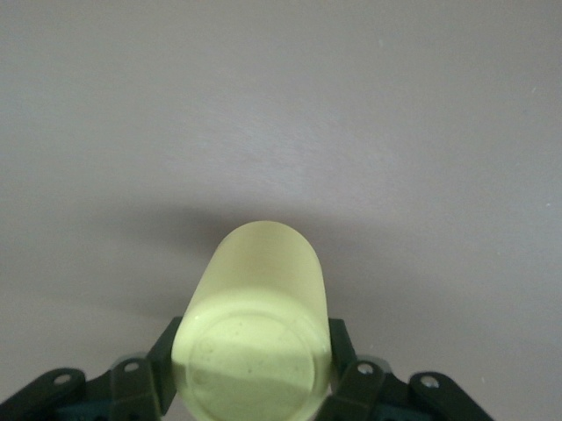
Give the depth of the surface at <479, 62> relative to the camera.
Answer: The surface at <479, 62> sits about 23.9 cm away.
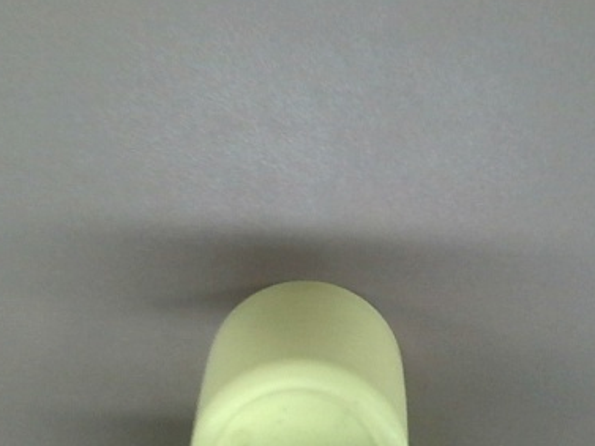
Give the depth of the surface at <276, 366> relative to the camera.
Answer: The surface at <276, 366> sits about 15.3 cm away.
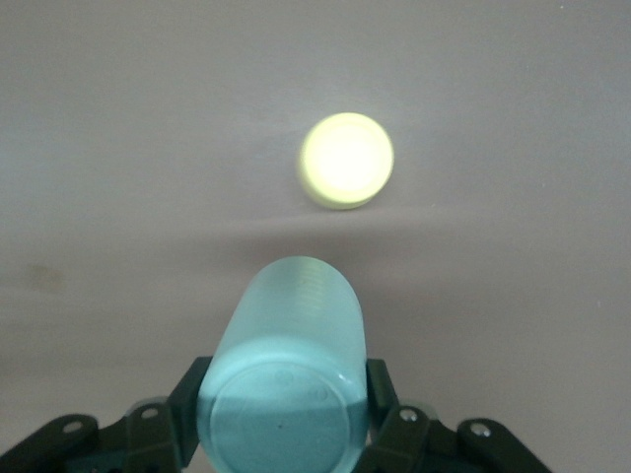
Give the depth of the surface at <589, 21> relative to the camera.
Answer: The surface at <589, 21> sits about 29.6 cm away.
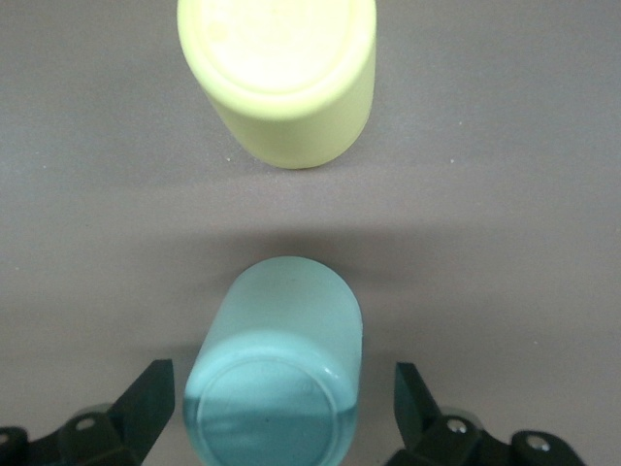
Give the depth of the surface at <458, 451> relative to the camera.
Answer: The surface at <458, 451> sits about 9.5 cm away.
